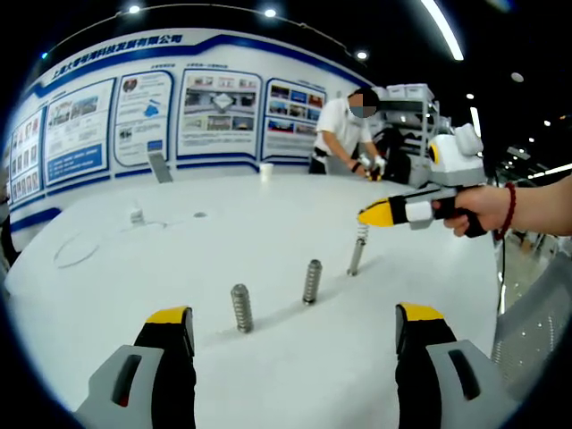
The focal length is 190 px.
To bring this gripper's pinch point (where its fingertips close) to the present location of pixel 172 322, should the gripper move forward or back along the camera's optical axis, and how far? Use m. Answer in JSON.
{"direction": "back", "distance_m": 0.042}

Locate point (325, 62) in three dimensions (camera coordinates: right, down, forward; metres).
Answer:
(0.538, -2.436, 2.151)

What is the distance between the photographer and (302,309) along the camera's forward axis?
0.201 metres

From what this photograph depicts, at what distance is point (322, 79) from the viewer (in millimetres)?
2254

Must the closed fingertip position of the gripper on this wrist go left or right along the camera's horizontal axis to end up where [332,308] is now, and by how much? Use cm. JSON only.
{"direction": "right", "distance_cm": 4.5}

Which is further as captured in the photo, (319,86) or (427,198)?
(319,86)

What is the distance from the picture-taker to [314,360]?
5.37 inches

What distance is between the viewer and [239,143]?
2065 millimetres

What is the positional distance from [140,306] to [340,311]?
0.799 feet

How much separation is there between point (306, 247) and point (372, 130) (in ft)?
8.750

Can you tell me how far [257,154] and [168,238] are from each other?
2.103 metres

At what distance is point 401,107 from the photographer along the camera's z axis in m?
1.961

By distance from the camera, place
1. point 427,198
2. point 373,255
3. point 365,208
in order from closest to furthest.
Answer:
1. point 427,198
2. point 365,208
3. point 373,255

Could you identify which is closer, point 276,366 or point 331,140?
point 276,366

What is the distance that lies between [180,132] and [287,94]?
4.660ft

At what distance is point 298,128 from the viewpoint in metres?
2.397

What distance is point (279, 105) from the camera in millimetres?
2118

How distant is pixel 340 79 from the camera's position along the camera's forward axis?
2.402m

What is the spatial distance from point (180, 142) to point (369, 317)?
2.189 meters

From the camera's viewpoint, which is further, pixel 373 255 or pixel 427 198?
pixel 373 255

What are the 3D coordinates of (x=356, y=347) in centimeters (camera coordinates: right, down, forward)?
(6.5, 12.7, 14.9)

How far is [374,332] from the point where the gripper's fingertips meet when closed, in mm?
119

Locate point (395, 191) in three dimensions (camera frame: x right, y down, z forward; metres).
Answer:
(0.666, -0.176, 1.070)

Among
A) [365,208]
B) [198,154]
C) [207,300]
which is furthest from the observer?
[198,154]

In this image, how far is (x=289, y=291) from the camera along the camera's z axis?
228 millimetres

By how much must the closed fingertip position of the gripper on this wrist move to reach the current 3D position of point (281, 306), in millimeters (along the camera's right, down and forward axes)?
(-14, 42, 88)

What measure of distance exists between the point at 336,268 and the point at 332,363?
0.163m
